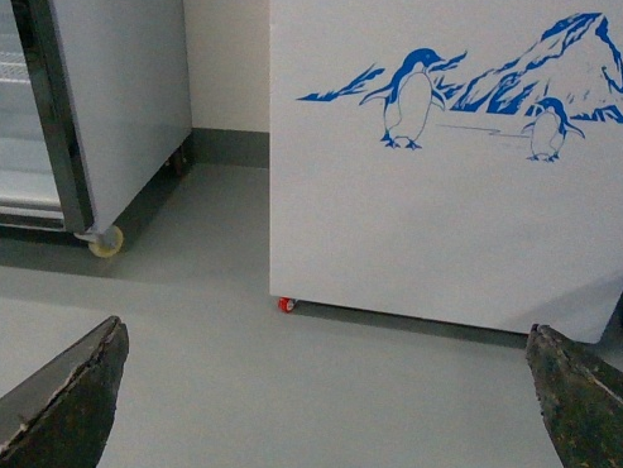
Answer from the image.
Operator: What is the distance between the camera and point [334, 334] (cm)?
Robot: 83.9 cm
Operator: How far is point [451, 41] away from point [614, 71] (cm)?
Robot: 18.0 cm
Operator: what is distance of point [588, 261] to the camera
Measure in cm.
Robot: 69.7 cm
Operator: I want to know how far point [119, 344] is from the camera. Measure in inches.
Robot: 3.7 in
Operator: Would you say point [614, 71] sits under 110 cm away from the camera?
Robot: yes
